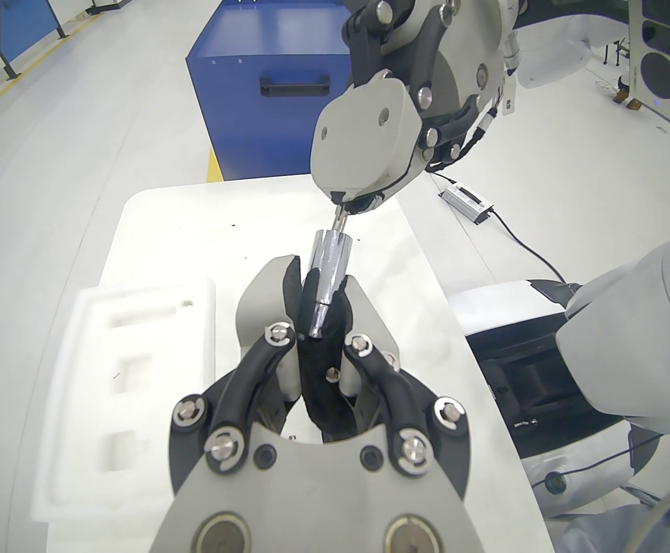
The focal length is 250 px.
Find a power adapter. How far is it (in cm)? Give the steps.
Position in the image: (457, 195)
Edge pixels: (447, 186), (488, 217)
Apparent span = √((488 - 447)² + (217 - 186)²) = 51 px
True span ≈ 28.9 cm
Distance = focal length × true span / apparent span = 250 × 28.9 / 51 = 141.7 cm
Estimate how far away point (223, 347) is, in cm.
38.0
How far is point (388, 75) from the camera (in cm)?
9.2
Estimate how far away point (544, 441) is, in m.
0.550
